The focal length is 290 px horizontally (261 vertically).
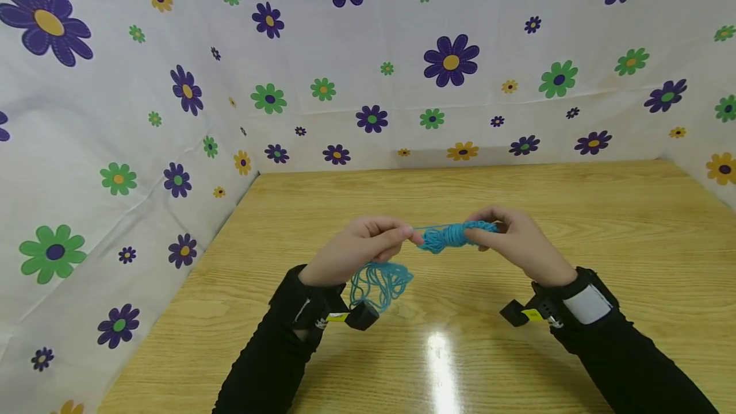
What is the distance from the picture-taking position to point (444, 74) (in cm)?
55.5

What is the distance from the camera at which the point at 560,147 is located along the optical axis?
2.167ft

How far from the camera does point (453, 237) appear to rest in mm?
380

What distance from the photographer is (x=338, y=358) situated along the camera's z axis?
40.7 cm

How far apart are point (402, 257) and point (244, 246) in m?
0.324

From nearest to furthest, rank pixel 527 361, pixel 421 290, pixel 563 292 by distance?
pixel 563 292
pixel 527 361
pixel 421 290

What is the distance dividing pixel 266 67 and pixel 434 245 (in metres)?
0.519

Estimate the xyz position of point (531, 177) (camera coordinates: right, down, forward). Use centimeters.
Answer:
(34.6, -7.4, 67.2)

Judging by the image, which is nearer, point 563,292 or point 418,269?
point 563,292

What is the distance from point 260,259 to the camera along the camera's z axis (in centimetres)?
56.3

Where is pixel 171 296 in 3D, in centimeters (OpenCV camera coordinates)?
(-36.7, 17.5, 51.7)

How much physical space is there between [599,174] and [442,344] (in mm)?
553

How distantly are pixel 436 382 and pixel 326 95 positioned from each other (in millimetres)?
590

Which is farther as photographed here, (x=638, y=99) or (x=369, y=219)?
(x=638, y=99)

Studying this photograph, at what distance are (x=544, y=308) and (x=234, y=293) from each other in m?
0.468

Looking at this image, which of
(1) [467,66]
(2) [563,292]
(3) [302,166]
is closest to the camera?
(2) [563,292]

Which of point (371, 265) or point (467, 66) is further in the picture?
point (467, 66)

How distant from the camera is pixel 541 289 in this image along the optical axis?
1.099ft

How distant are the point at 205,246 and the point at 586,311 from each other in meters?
0.640

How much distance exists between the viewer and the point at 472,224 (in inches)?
14.32

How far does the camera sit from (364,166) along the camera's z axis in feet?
2.467

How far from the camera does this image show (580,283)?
11.56 inches

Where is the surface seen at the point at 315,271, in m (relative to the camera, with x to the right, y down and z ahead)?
(-0.064, 0.072, 0.293)
